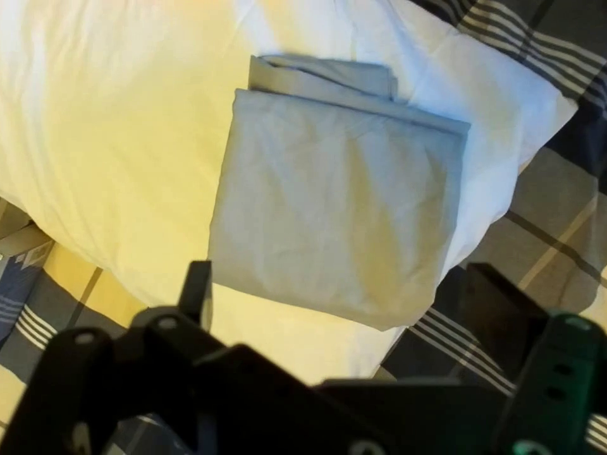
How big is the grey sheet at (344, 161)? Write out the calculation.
Actual size ~ 22.9 cm
Opposite edges: (317, 310), (363, 65)
Apparent size = sqrt((363 - 317)**2 + (310 - 65)**2) = 249 px
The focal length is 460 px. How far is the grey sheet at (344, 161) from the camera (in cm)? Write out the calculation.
Depth = focal length * actual size / apparent size = 460 * 22.9 / 249 = 42.3 cm
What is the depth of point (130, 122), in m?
0.484
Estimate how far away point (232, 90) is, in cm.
45.4
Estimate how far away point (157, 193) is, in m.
0.493
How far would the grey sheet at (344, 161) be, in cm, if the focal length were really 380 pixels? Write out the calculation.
Depth = focal length * actual size / apparent size = 380 * 22.9 / 249 = 34.9 cm
